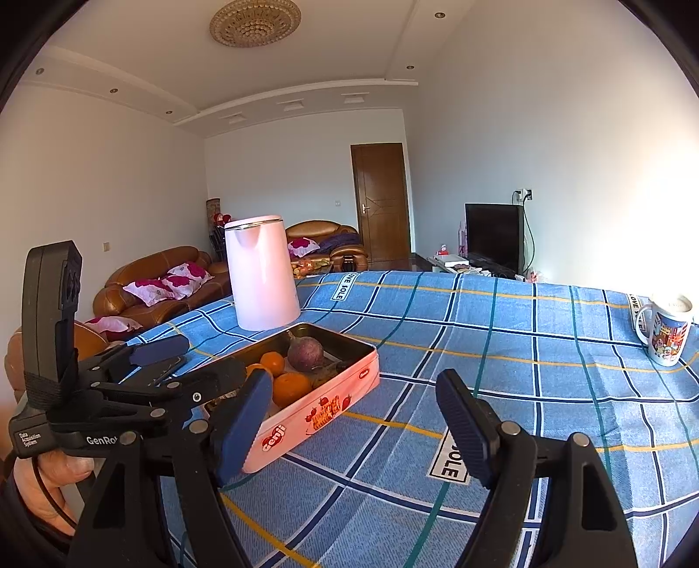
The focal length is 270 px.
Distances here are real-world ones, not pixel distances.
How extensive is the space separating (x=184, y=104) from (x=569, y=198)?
4.33 meters

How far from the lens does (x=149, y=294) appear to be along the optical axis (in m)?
1.85

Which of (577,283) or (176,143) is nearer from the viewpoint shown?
(577,283)

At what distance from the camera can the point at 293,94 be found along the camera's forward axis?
290.3cm

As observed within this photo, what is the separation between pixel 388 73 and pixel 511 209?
8.942ft

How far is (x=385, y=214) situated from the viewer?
4419 mm

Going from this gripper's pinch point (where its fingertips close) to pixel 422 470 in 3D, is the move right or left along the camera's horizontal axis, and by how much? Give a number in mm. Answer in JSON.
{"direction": "right", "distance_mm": 57}

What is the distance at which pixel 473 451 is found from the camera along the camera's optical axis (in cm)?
7.4

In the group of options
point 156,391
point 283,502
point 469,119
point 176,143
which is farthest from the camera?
point 176,143

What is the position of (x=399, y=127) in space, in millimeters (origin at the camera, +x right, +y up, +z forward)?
(796, 2983, 3867)

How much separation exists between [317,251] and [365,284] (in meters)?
3.15

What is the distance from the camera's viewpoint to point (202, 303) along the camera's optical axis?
2228 millimetres

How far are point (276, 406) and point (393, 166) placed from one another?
4624 mm

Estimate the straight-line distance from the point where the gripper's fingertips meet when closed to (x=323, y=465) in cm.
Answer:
13.4

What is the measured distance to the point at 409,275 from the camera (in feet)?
1.79

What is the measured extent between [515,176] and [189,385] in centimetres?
205.4

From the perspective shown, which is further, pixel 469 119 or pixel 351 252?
pixel 351 252

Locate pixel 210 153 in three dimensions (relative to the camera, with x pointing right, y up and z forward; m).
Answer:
(-2.521, 2.614, 3.743)

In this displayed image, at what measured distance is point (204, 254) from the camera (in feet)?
11.06

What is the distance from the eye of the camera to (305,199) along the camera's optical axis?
4159 mm

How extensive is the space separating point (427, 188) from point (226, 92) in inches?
125.19

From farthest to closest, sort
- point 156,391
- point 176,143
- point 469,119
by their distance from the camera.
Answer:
point 176,143, point 469,119, point 156,391

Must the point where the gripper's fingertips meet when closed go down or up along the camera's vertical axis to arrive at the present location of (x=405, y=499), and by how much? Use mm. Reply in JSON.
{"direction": "down", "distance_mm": 117}

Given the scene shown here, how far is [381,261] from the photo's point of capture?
180.95 inches

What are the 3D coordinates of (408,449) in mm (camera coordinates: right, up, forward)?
(50, -134, 213)

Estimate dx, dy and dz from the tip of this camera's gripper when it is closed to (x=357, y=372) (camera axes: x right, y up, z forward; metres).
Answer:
(0.004, -0.041, 0.156)
